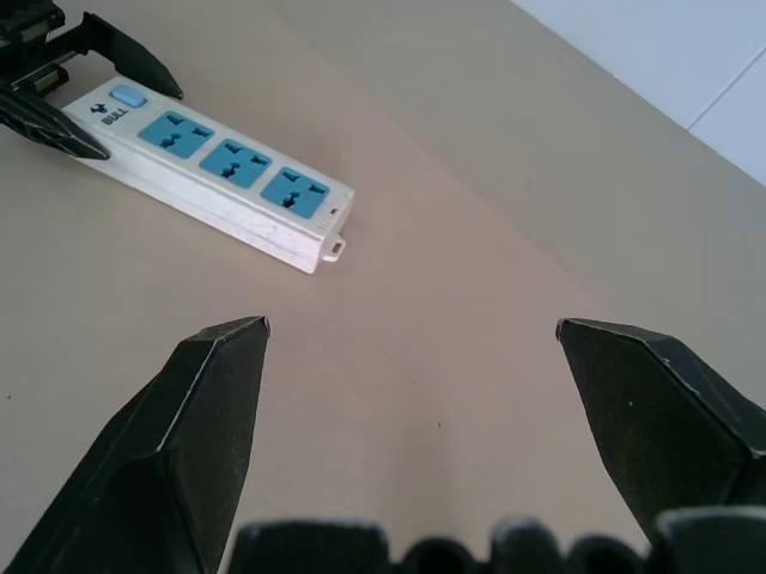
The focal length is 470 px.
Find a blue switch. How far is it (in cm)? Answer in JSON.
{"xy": [132, 96], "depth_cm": 27.7}
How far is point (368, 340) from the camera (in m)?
0.299
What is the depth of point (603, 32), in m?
0.549
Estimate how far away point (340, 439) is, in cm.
25.6
